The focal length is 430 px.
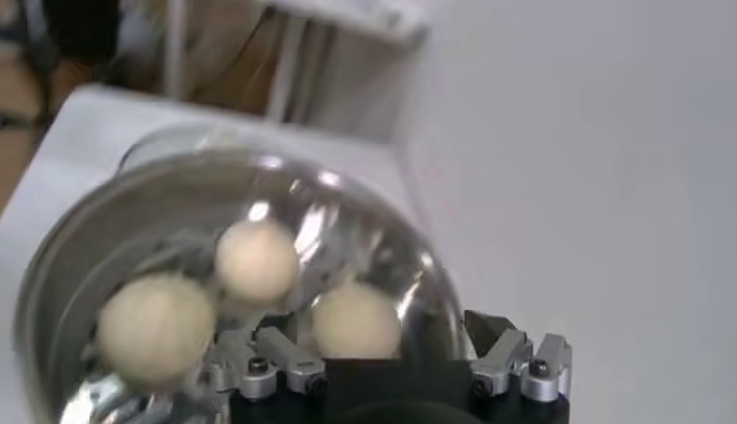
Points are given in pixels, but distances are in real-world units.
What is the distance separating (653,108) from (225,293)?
0.43 m

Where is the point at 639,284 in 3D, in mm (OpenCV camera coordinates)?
(253, 68, 397)

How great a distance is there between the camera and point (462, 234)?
66.8 centimetres

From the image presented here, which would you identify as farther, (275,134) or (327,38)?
(327,38)

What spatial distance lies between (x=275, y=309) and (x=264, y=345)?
21.7 centimetres

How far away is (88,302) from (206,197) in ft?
0.44

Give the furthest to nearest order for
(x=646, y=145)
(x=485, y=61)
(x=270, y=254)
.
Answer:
(x=485, y=61)
(x=646, y=145)
(x=270, y=254)

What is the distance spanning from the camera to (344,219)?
434 mm

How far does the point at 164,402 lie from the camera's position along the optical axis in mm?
289

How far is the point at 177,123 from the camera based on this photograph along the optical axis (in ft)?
2.41

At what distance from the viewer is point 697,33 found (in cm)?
37.8

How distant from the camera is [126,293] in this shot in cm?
29.1

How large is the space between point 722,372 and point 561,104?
0.32m

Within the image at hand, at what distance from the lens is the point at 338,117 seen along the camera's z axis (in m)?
1.38

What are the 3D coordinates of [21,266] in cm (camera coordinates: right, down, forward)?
(-39.2, 6.2, 47.0)

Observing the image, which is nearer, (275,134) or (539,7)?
(539,7)

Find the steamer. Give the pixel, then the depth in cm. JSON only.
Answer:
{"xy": [56, 289], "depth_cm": 28.6}

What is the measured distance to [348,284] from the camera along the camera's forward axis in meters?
0.39
